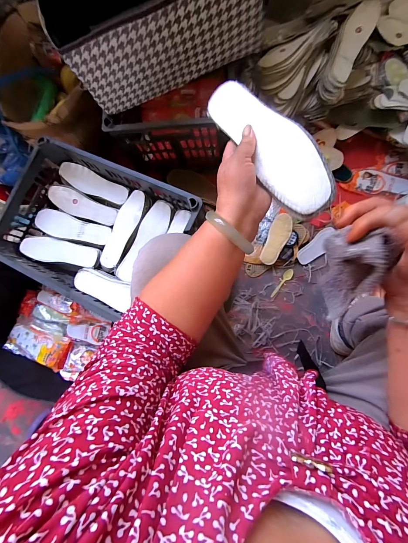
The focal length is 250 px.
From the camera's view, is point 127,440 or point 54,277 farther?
point 54,277

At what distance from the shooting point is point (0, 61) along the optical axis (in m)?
0.717

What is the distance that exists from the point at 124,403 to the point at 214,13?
2.229 ft

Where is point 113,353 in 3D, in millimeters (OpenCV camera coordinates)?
(-99, 90, 273)

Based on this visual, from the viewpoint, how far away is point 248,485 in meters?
0.175

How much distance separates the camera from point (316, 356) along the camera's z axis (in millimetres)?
746

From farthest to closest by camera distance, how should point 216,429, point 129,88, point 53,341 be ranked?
point 53,341
point 129,88
point 216,429

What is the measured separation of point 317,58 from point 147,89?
48.2 centimetres

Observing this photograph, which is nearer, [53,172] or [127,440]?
[127,440]

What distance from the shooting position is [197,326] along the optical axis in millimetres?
308

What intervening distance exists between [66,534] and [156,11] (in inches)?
27.56

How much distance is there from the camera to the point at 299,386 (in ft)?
0.915

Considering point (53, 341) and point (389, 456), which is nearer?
point (389, 456)

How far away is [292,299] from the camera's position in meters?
0.782

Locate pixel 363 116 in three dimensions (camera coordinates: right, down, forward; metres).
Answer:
(0.477, -0.465, 0.746)

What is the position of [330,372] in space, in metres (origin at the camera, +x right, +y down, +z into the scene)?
(0.216, 0.173, 0.426)

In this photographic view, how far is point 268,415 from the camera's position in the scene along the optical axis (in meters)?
0.239

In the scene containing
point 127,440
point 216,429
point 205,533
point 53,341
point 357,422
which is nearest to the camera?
point 205,533

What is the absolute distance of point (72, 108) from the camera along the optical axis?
689 mm

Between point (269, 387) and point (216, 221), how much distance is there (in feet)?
0.657

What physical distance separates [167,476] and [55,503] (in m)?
0.068

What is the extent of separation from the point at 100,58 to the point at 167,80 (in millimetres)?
151

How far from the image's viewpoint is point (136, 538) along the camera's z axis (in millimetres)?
138
